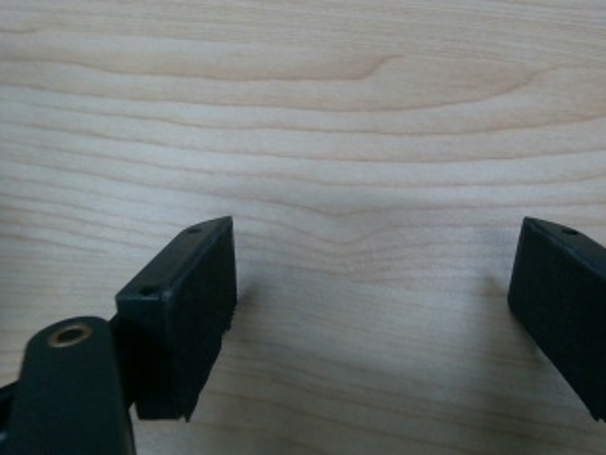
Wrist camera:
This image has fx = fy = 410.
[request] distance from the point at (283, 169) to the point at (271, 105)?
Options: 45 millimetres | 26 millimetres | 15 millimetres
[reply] 26 millimetres
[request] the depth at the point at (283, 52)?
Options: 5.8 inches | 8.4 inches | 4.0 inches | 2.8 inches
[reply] 5.8 inches
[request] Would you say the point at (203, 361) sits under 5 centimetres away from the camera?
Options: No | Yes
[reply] No
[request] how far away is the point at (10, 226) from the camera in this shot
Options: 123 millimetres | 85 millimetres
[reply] 123 millimetres
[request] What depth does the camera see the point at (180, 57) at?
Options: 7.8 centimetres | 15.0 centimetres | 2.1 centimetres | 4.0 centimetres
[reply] 15.0 centimetres
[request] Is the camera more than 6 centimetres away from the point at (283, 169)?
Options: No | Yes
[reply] Yes
